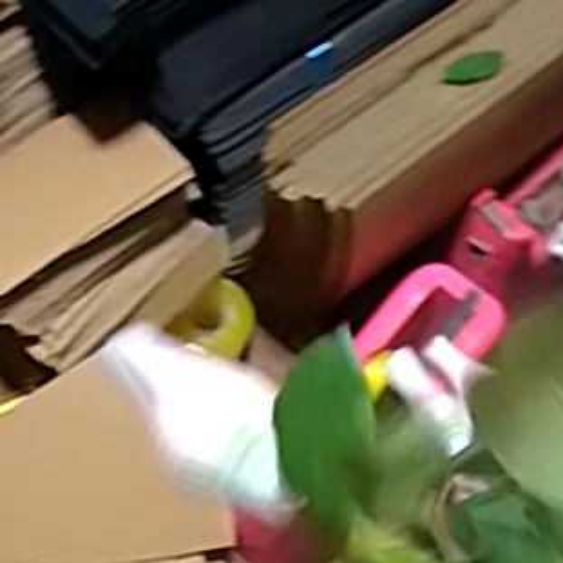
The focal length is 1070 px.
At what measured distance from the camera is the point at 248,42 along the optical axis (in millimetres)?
659

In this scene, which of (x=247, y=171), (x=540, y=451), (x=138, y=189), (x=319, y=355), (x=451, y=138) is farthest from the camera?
(x=247, y=171)

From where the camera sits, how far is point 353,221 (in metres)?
0.583

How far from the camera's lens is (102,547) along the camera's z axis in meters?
0.634

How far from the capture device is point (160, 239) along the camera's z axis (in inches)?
27.62

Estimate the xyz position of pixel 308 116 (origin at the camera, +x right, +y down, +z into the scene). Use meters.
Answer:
(0.015, -0.090, 0.592)

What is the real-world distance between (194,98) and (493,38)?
0.597 ft

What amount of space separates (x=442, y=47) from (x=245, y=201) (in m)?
0.188

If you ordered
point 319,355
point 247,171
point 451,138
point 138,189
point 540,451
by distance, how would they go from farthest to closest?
point 247,171, point 138,189, point 451,138, point 319,355, point 540,451

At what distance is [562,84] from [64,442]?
0.365 metres

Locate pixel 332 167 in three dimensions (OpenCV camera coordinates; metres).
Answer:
(0.028, -0.062, 0.582)

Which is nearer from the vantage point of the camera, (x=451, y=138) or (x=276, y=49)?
(x=451, y=138)

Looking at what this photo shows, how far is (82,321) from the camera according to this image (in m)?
0.687

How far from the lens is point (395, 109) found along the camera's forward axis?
1.972ft

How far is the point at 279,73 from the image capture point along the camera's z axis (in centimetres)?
69.4

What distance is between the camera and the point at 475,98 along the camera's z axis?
60.2cm

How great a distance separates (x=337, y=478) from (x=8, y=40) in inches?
18.12

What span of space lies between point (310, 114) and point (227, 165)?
13.4cm

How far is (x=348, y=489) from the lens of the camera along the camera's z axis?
29.1cm

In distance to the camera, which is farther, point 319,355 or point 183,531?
point 183,531

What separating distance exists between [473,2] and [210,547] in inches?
14.23

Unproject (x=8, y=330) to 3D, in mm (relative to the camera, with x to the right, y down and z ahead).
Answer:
(-164, 30, 658)

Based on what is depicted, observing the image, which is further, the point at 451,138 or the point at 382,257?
the point at 382,257
